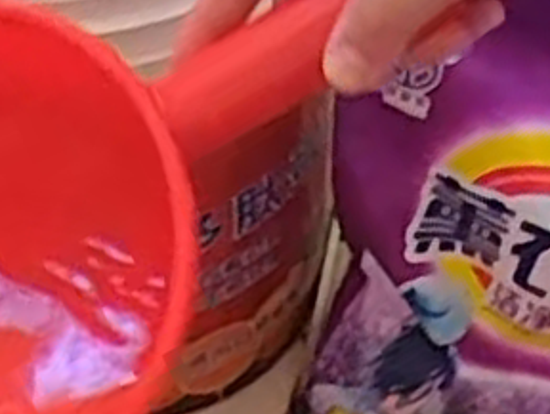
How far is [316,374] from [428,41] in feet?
1.484

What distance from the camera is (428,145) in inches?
28.65

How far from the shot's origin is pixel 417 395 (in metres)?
0.784

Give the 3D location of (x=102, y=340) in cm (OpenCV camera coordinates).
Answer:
(-5.7, 4.4, 43.4)

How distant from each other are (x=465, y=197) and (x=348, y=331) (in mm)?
133

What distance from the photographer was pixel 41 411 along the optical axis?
1.441ft

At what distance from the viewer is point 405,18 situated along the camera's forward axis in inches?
15.27

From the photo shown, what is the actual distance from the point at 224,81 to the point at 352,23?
54 mm

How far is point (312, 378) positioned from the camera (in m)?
0.831

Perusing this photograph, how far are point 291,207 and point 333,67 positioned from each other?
368 mm

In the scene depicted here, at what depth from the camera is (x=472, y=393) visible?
78.1cm

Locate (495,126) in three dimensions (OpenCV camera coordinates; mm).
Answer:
(120, -44, 688)

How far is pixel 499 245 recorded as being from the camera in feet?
2.367

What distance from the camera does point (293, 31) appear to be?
1.374 feet

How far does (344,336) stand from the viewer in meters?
0.808

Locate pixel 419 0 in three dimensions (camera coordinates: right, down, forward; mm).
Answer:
(43, -62, 383)
